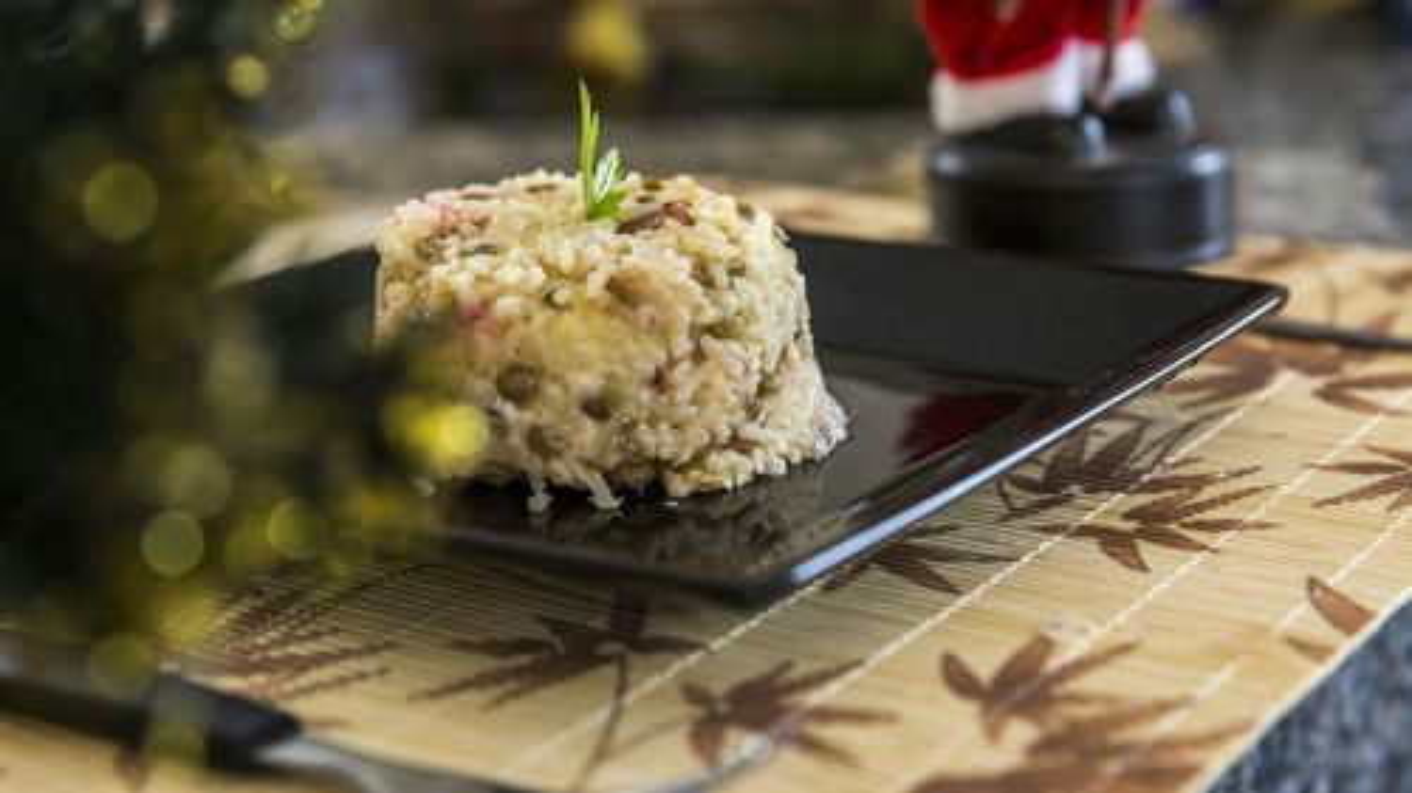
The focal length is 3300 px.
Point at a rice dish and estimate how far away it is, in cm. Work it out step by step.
Position in the image: (614, 331)
Edge pixels: (382, 246), (845, 421)
Size in pixels = sqrt((845 - 382)^2 + (421 - 246)^2) = 495 px
Physical size: about 11.8 cm
Distance from the camera = focal length * physical size / size in pixels = 3300 * 11.8 / 495 = 78.7 cm
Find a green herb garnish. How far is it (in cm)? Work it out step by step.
Position in the image: (597, 170)
Edge pixels: (580, 80), (605, 215)
Size in pixels = sqrt((605 - 580)^2 + (215 - 80)^2) = 137 px
Physical size: about 3.4 cm
Distance from the camera = focal length * physical size / size in pixels = 3300 * 3.4 / 137 = 81.9 cm
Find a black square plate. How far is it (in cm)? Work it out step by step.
Position in the image: (899, 388)
Edge pixels: (280, 354), (1280, 303)
Size in pixels = sqrt((1280 - 280)^2 + (354 - 303)^2) = 1001 px
Physical size: about 25.5 cm
Distance from the camera = focal length * physical size / size in pixels = 3300 * 25.5 / 1001 = 84.1 cm
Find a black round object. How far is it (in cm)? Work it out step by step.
Position in the image: (1091, 187)
Edge pixels: (933, 187), (1232, 187)
Size in pixels = 1232 - 933 = 299 px
Physical size: about 9.4 cm
Distance from the camera = focal length * physical size / size in pixels = 3300 * 9.4 / 299 = 103.7 cm
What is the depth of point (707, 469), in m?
0.791
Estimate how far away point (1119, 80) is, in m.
1.078
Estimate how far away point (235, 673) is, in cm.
71.6
